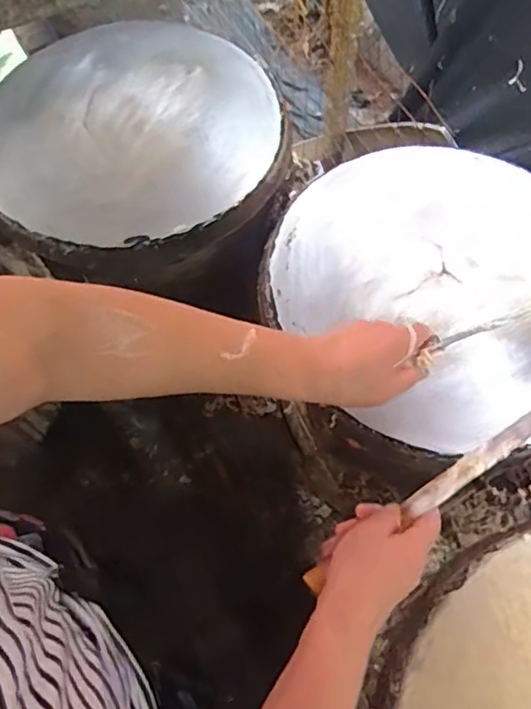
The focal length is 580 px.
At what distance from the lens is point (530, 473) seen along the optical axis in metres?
0.615

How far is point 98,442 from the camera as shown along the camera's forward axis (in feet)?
4.568

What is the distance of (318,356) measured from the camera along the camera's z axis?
44.0 cm

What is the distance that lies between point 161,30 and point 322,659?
778 mm

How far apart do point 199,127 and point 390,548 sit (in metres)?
0.529

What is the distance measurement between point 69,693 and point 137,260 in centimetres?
42.8

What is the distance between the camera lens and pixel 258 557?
4.290ft

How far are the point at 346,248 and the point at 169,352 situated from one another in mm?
293

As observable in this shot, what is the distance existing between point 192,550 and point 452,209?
97.8 centimetres

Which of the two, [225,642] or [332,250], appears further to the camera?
[225,642]

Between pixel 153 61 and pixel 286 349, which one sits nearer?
pixel 286 349

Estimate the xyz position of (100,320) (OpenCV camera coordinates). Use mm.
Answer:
(-105, -22, 373)

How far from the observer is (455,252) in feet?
2.026

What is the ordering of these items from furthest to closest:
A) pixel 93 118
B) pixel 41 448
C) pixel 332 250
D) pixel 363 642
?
pixel 41 448 > pixel 93 118 > pixel 332 250 > pixel 363 642

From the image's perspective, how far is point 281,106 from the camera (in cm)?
71.9

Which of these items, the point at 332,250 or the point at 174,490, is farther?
the point at 174,490

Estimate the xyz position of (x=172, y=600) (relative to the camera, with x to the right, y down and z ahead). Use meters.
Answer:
(-0.196, 0.516, 1.272)

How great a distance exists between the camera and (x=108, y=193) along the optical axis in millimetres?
665

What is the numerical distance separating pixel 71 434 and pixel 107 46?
894 mm

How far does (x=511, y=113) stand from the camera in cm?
127.7

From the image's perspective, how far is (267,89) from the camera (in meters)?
0.729

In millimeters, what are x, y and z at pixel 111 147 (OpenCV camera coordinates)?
(-187, -252, 700)

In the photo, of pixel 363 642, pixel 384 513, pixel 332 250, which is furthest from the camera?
pixel 332 250
